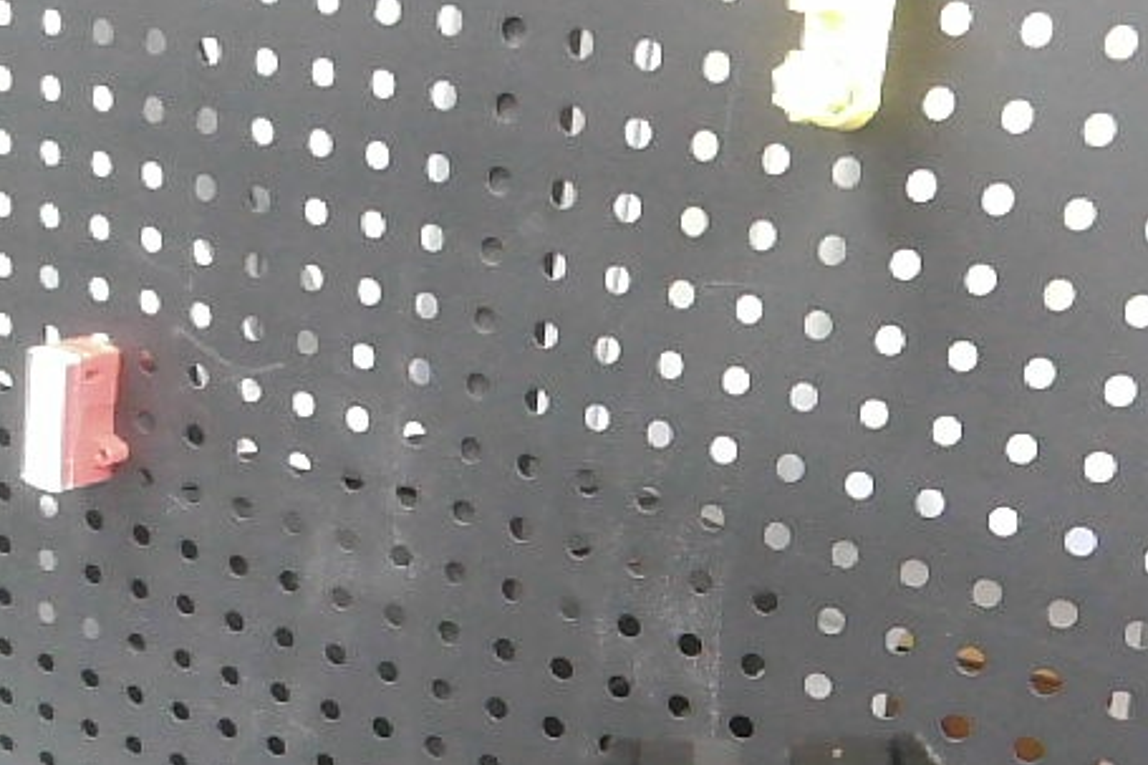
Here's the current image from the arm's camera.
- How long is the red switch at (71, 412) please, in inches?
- It comes to about 1.5 inches.
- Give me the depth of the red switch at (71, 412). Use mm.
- Looks like 323 millimetres.
